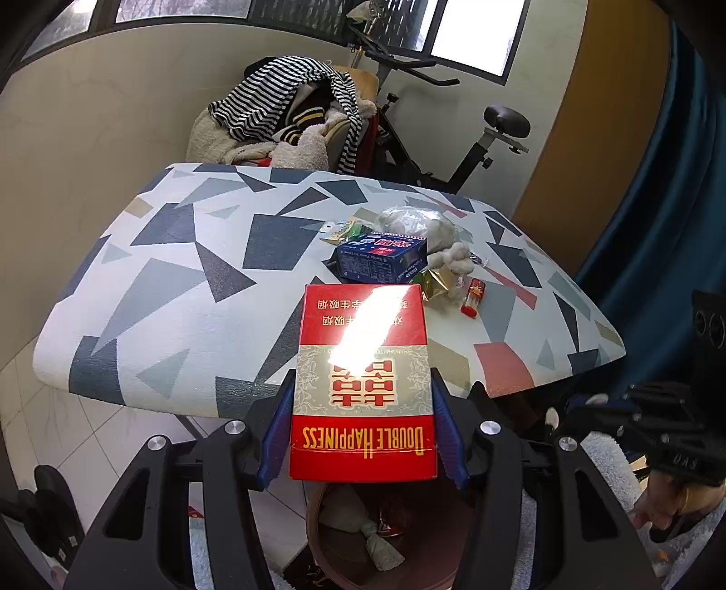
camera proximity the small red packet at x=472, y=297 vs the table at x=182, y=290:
the table
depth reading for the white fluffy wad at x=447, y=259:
36.8 centimetres
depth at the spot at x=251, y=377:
22.5 centimetres
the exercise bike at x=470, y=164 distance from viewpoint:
101.2 centimetres
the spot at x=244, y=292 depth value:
29.3 centimetres
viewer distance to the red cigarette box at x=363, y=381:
10.5 centimetres
